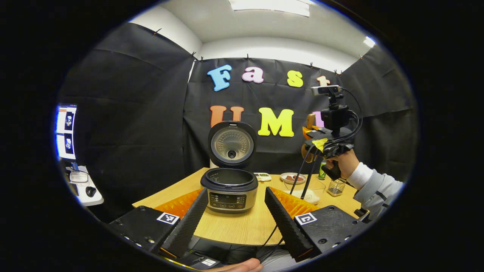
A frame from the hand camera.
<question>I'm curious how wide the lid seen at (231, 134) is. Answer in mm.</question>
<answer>224 mm</answer>
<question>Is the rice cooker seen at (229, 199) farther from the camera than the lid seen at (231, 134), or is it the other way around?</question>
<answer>The lid lies farther out.</answer>
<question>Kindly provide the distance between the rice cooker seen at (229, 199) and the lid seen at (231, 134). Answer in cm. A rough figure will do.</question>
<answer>It's about 32 cm.</answer>
